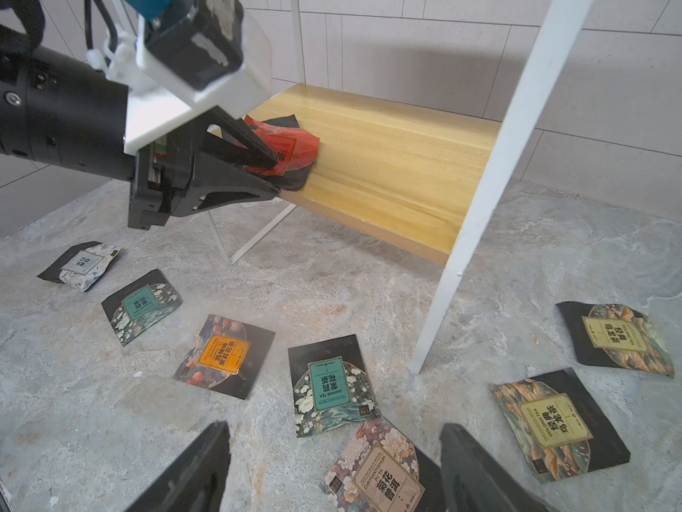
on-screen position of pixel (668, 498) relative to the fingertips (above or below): below
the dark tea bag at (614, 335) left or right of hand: right
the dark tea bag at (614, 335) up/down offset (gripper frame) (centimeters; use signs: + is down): 11.0
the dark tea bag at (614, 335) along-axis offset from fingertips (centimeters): 19.2
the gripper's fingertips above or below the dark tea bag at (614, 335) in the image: below
